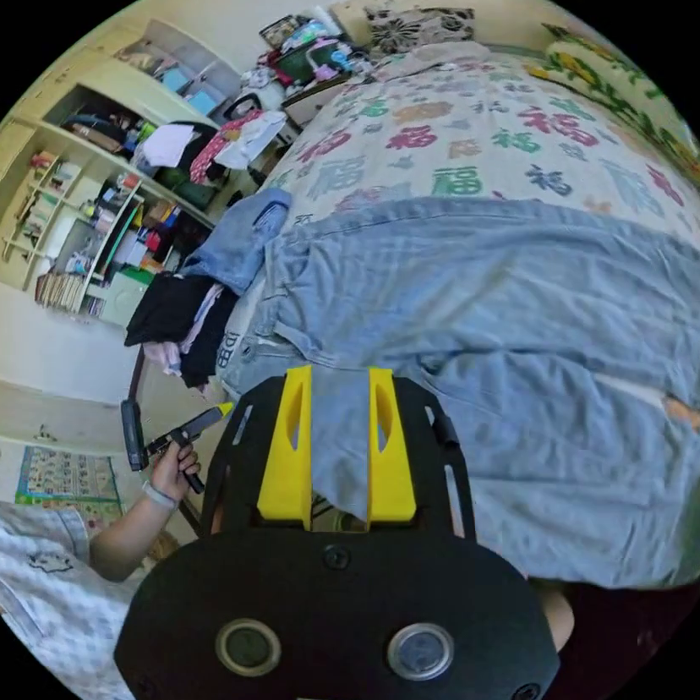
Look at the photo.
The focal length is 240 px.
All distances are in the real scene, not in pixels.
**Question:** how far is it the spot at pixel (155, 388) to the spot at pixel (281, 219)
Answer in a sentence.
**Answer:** It comes to 2.183m.

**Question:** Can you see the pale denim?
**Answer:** Yes

